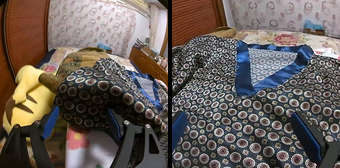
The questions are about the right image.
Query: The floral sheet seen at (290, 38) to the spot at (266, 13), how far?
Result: Approx. 999mm
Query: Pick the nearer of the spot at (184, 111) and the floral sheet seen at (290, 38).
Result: The spot at (184, 111)
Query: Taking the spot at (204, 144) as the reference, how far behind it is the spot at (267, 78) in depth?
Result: Approx. 120mm
